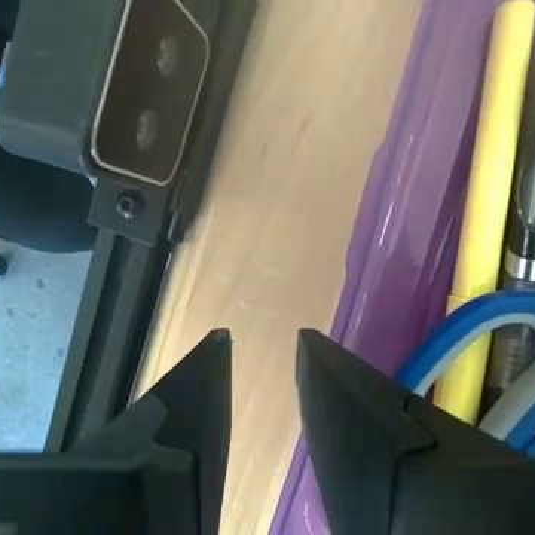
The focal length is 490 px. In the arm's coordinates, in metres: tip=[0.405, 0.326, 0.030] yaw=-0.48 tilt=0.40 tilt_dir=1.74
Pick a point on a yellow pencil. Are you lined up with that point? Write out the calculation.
Yellow pencil: at (459, 387)
Spot straight below the gripper: (281, 328)
Gap right in the picture: about 0.042 m
Gap up in the picture: about -0.007 m
Picture right, in the arm's axes = (cos(yaw), sin(yaw)) = (cos(-0.48), sin(-0.48)) = (0.887, -0.462)
Picture up, in the arm's axes = (-sin(yaw), cos(yaw)) = (0.462, 0.887)
Move = gap right * picture right + gap up * picture up = 0.042 * (0.887, -0.462) + (-0.007) * (0.462, 0.887) = (0.034, -0.026) m
Target = tip + move = (0.405, 0.326) + (0.034, -0.026) = (0.439, 0.300) m
Length of the move = sqrt(0.034^2 + (-0.026)^2) = 0.043 m
Lined up (within 0.02 m)? 0.043 >= 0.02, so no
